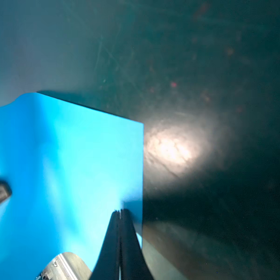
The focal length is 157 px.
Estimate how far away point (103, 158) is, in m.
0.09
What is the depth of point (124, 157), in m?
0.08
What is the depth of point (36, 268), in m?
0.15
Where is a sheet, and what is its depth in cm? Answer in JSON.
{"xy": [61, 170], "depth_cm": 13.2}
